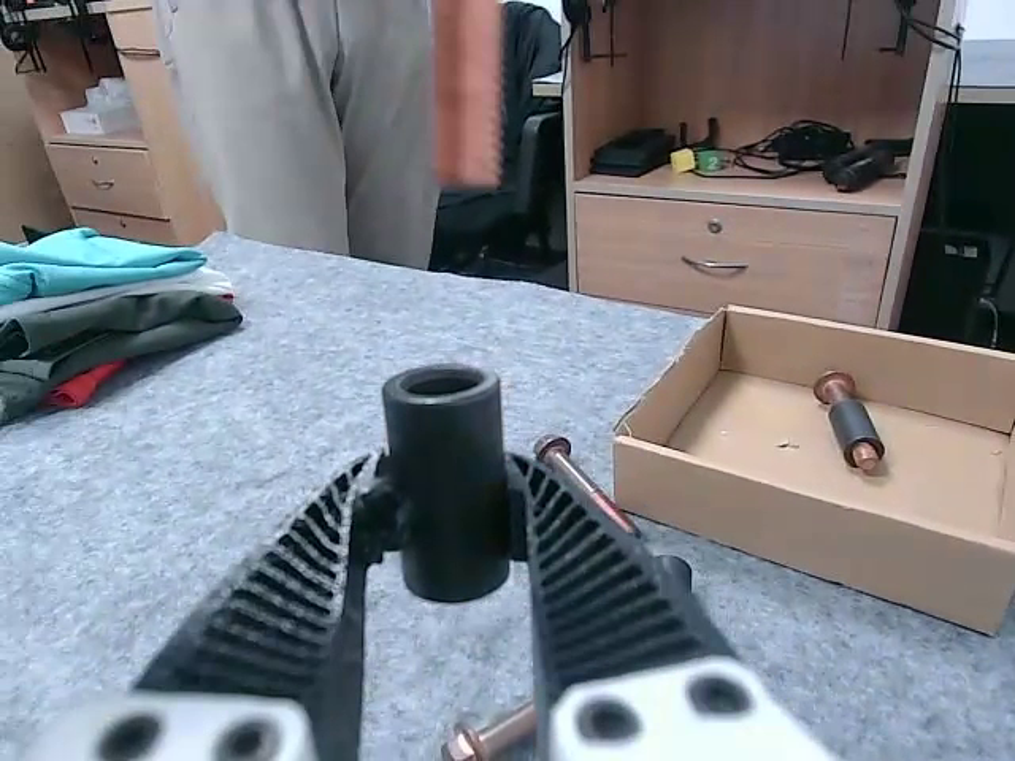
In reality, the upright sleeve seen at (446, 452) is 19 mm wide.
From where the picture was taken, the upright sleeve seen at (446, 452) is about 115 mm away.
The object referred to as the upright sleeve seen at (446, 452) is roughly 41 mm long.
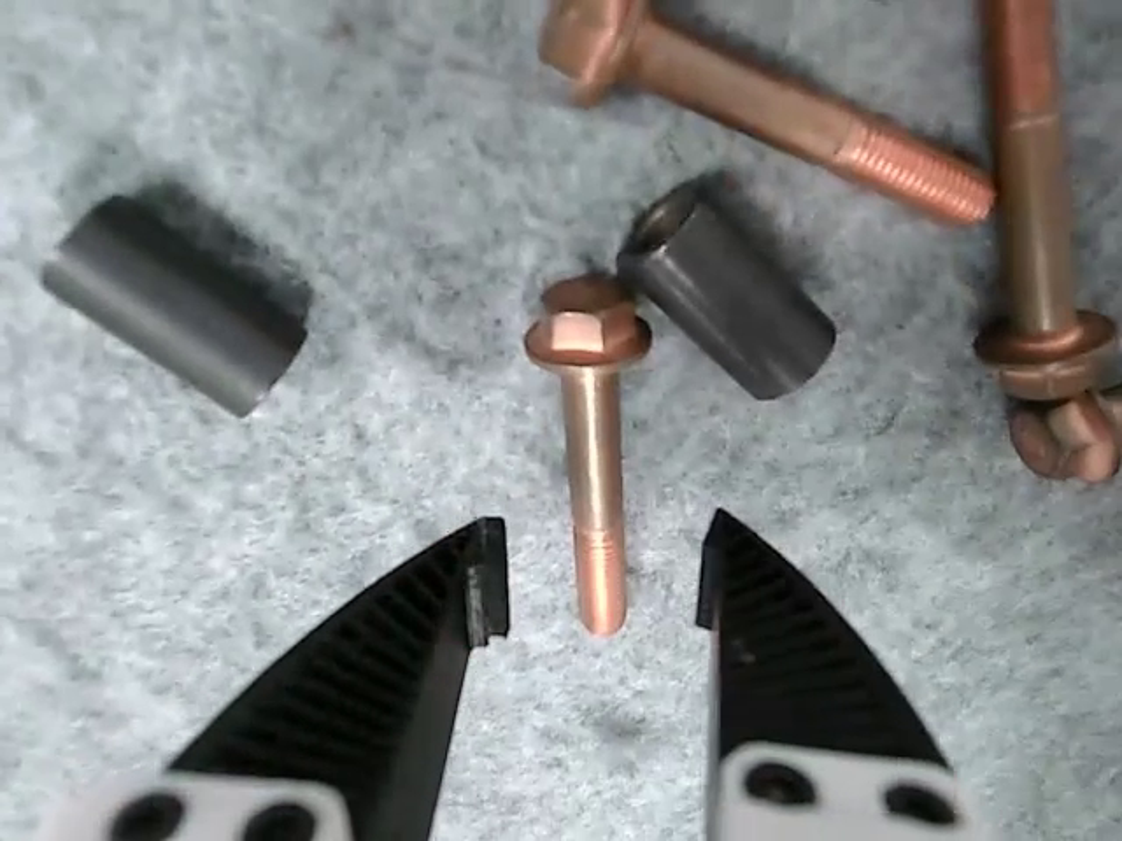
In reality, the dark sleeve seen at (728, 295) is 18 mm wide.
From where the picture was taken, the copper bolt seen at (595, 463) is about 135 mm away.
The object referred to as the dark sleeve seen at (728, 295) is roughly 38 mm long.
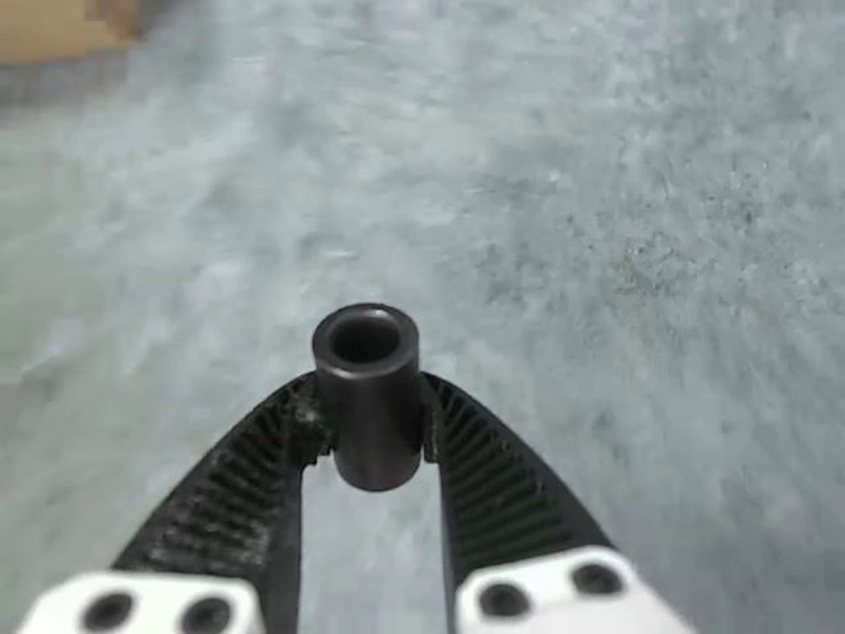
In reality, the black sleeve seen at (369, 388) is 19 mm wide.
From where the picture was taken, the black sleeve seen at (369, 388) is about 104 mm away.
